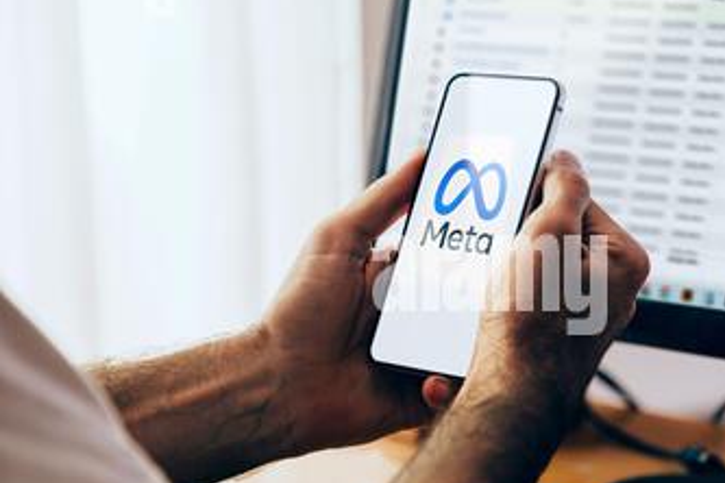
<question>Measure the straight-line distance from the smartphone at 464,218 to the black cable at 645,447. Report lengths in cm. Digits only.</question>
<answer>37</answer>
<question>Tell me how wide the smartphone is. Report lengths in cm. Digits only.</question>
<answer>6</answer>
<question>What is the true length of the smartphone, not its size in pixels, in cm? Digits only.</question>
<answer>18</answer>
<question>closer to camera: the smartphone or the black cable at 645,447?</question>
<answer>smartphone</answer>
